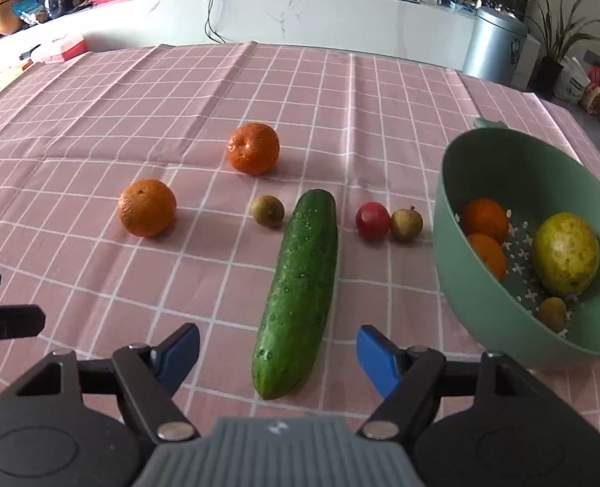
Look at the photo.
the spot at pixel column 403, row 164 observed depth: 0.331m
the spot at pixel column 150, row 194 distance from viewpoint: 0.242m
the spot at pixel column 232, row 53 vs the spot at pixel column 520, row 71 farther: The spot at pixel column 520, row 71
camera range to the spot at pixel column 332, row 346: 0.215m
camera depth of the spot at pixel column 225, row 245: 0.260m
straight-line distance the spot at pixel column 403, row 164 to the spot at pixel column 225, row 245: 0.191m
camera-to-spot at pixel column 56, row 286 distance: 0.229m
